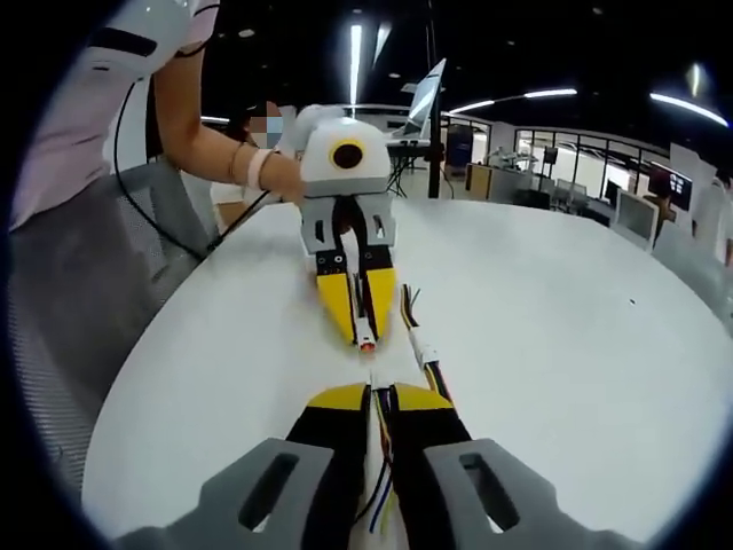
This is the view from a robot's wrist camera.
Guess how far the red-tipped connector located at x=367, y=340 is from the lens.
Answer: Approx. 15 centimetres
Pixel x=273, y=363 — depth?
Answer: Approx. 15 centimetres
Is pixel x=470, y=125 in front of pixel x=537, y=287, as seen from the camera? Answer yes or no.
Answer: No
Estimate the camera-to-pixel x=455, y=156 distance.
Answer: Approx. 509 centimetres
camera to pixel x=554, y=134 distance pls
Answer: Approx. 394 centimetres
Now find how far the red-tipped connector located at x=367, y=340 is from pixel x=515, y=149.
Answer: Approx. 717 centimetres
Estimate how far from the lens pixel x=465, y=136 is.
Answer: Approx. 486 centimetres
